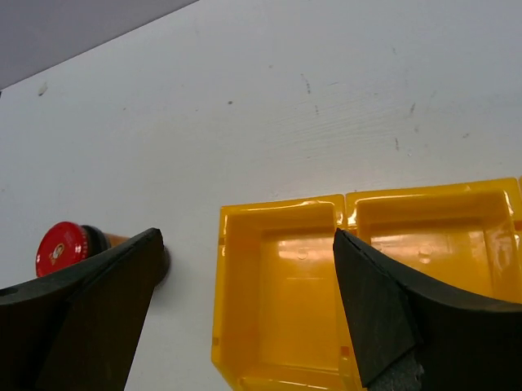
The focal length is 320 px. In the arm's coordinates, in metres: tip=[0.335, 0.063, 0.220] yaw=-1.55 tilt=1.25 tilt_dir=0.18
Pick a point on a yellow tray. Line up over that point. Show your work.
Yellow tray: at (281, 337)
Where the gripper would land: (337, 275)
Error right in the picture: about -0.061 m
Error up in the picture: about -0.061 m
Picture right, in the arm's axes = (cos(yaw), sin(yaw)) = (cos(-1.55), sin(-1.55)) = (0.021, -1.000)
Picture up, in the arm's axes = (-sin(yaw), cos(yaw)) = (1.000, 0.021)
Move = error right * picture right + error up * picture up = -0.061 * (0.021, -1.000) + (-0.061) * (1.000, 0.021) = (-0.062, 0.060) m
New position = tip + move = (0.335, 0.063) + (-0.062, 0.060) = (0.273, 0.123) m
Distance to move = sqrt((-0.062)^2 + 0.060^2) = 0.086 m
Lined up already (within 0.02 m)? 0.086 >= 0.02, so no
